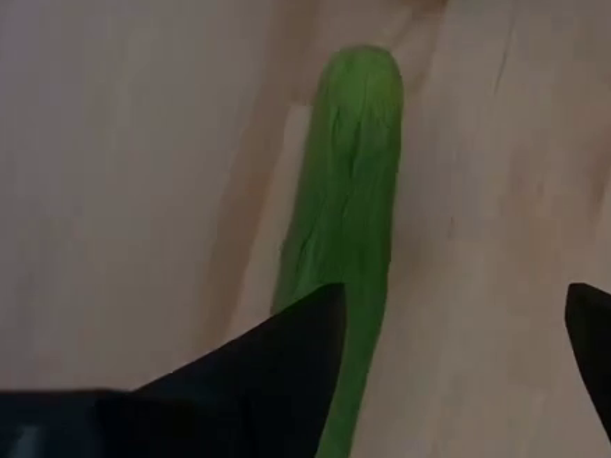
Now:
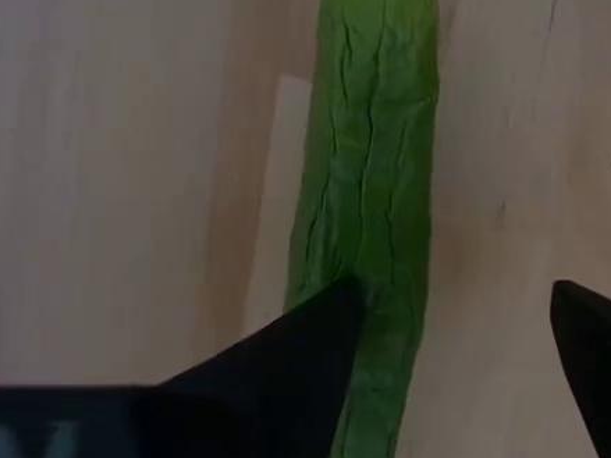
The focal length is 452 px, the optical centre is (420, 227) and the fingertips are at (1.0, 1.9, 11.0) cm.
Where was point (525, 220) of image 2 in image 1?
[469, 230]
